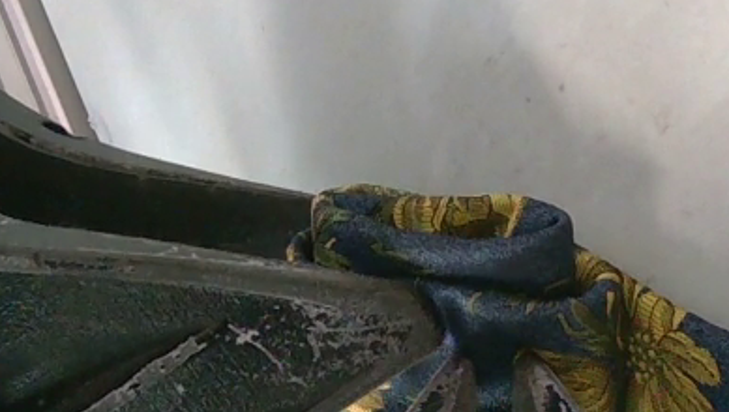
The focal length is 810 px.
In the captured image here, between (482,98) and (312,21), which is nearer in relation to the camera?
(482,98)

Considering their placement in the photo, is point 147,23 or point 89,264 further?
point 147,23

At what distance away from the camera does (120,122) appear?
0.968 feet

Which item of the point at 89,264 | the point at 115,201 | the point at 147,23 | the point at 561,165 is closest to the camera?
the point at 89,264

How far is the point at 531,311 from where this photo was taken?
135mm

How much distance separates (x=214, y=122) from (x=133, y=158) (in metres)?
0.07

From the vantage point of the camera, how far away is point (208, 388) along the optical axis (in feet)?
0.45

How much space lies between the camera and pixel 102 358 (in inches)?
5.25

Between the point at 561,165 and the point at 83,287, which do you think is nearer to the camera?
the point at 83,287

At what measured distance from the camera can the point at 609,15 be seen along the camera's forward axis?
13.9 cm

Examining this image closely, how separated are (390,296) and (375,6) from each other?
3.02 inches

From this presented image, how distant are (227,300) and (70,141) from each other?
6.9 cm

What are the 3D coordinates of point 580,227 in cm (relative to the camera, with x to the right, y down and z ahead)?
(4.1, 0.4, 15.0)

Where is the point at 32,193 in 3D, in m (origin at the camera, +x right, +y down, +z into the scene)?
(-0.066, -0.002, 0.175)

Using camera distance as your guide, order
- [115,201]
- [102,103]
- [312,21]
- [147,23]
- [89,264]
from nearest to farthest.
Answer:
[89,264], [115,201], [312,21], [147,23], [102,103]

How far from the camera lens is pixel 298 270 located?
137 mm

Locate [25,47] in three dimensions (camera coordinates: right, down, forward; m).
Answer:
(-0.131, -0.061, 0.348)

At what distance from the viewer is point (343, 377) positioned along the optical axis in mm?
138

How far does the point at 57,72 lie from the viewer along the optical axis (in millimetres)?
336

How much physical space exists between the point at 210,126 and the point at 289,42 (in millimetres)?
47

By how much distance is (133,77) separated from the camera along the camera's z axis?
281 mm

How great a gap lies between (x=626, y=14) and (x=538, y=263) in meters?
0.05

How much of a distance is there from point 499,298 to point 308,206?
52 millimetres
